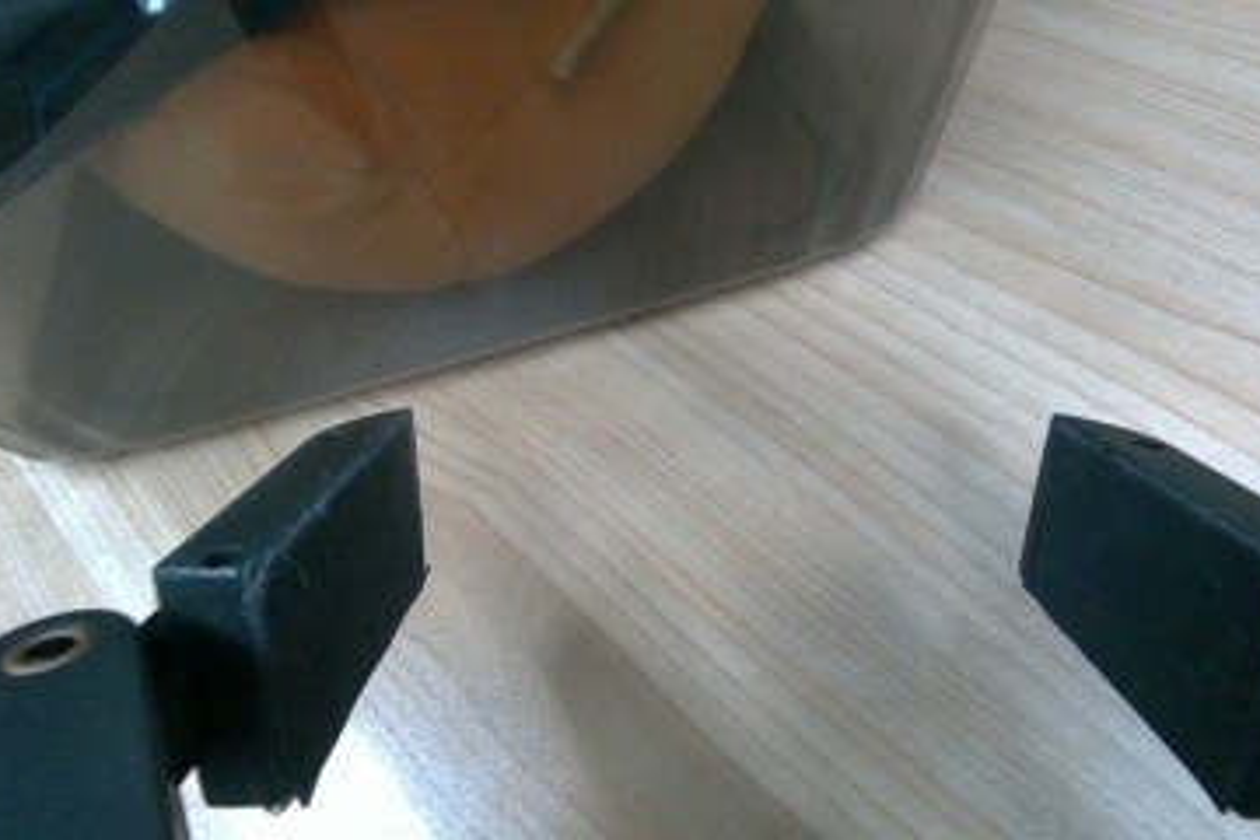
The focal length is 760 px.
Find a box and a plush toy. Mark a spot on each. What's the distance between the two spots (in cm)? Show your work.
Box: pixel (113, 327), depth: about 11.6 cm
Plush toy: pixel (414, 138), depth: about 10.0 cm
Offset across the image: about 5.6 cm
Depth offset = 11.6 - 10.0 = 1.6 cm
Total distance = sqrt(offset across the image^2 + depth offset^2) = sqrt(5.6^2 + 1.6^2) = 5.8 cm
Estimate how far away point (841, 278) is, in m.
0.15
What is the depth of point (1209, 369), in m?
0.13
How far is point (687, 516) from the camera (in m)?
0.13
